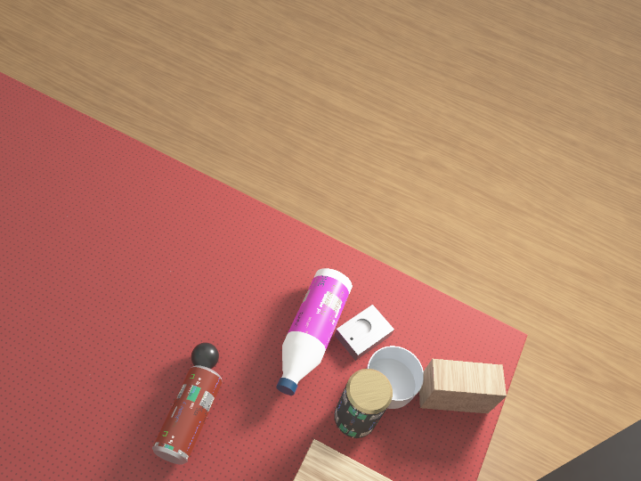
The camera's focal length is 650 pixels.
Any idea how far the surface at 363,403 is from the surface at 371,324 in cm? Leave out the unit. 20.1
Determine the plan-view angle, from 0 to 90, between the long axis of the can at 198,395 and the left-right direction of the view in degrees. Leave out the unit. 72
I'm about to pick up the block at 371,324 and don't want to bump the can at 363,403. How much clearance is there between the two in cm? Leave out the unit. 6.1
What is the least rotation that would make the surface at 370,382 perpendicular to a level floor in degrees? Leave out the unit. 90
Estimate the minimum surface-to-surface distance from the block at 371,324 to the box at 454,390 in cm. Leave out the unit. 8.3
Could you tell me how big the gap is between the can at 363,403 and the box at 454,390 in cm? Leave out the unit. 7.4
